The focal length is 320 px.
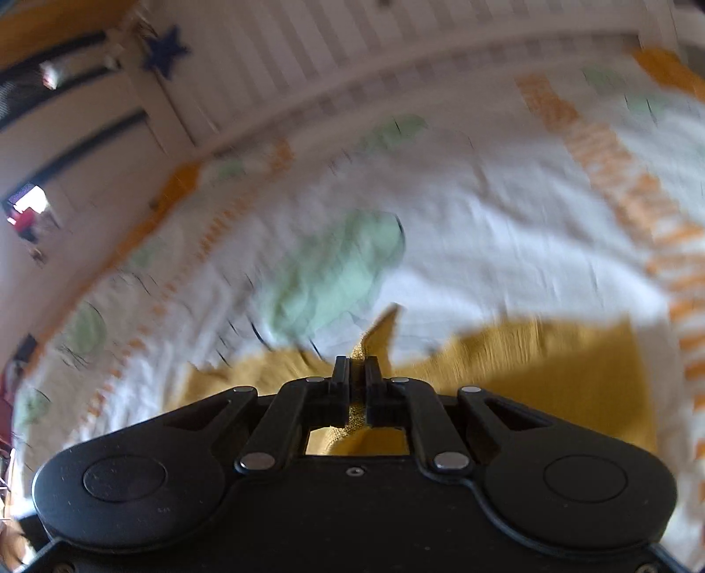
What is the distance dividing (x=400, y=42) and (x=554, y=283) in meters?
0.98

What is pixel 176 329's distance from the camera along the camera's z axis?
52.1cm

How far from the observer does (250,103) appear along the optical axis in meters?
1.11

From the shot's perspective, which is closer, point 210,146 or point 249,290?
point 249,290

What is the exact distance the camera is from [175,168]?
118.6cm

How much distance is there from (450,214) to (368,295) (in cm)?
15.8

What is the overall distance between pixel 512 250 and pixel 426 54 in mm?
856

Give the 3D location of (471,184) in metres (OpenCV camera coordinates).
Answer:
(0.170, -0.153, 0.454)

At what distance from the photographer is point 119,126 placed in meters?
0.94

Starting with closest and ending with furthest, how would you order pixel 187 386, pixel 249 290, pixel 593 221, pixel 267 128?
pixel 593 221 → pixel 187 386 → pixel 249 290 → pixel 267 128

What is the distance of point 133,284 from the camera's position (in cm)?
69.5

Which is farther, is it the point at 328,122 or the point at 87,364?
the point at 328,122

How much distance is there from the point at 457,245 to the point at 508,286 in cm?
9.3

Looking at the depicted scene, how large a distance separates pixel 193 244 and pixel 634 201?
93.1cm

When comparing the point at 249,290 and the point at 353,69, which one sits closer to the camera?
the point at 249,290

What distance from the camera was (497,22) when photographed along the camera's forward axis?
67.8 centimetres

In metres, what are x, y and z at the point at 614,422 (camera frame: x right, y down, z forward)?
(0.159, 0.083, 0.144)

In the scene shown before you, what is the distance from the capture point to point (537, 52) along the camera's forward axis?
2.361 ft

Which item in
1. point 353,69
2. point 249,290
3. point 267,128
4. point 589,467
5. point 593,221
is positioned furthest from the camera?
point 267,128

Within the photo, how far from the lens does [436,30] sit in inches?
30.88

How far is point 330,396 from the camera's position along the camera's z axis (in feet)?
0.33

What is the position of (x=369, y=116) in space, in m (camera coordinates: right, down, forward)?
(0.039, -0.545, 0.955)

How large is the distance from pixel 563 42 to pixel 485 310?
1029mm
